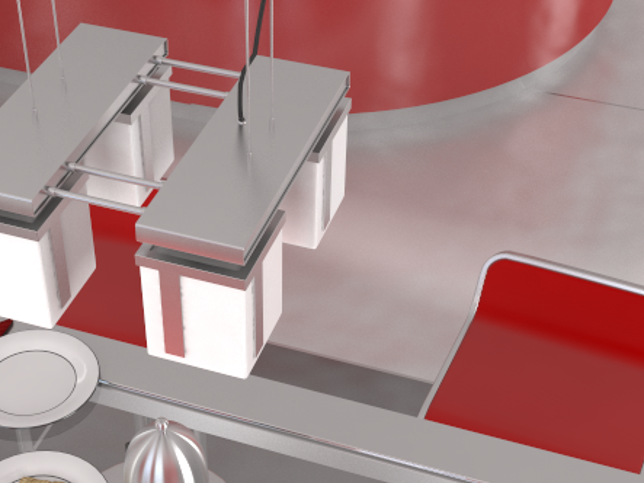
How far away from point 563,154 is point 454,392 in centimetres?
204

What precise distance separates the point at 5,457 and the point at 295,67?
2.79 ft

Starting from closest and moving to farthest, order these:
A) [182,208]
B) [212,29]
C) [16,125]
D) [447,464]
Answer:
[182,208] → [16,125] → [447,464] → [212,29]

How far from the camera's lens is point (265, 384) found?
6.49 ft

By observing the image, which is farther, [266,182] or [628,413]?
[628,413]

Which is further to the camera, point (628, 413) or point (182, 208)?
point (628, 413)

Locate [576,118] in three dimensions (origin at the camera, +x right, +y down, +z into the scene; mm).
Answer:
(849, -410, 4388)

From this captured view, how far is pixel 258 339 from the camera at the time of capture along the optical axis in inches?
46.3

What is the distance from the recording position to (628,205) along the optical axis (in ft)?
13.2

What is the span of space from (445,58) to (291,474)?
2.56 m

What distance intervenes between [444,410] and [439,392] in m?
0.05

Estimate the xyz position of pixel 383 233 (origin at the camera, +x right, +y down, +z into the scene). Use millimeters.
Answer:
(182, -23, 3887)

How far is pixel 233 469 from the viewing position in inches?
72.5

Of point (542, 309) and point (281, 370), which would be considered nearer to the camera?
point (542, 309)

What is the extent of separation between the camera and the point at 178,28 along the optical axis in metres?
4.09

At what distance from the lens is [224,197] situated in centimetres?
114

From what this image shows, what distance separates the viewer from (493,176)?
4.12 metres

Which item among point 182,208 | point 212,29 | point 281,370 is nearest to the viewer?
point 182,208

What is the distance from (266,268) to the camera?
3.81 ft

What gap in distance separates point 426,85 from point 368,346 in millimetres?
1090

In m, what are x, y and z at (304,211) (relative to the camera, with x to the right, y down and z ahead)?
(-0.02, -0.03, 1.30)

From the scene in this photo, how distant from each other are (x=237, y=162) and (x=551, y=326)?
4.57ft

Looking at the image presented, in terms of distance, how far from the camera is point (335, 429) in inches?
75.1
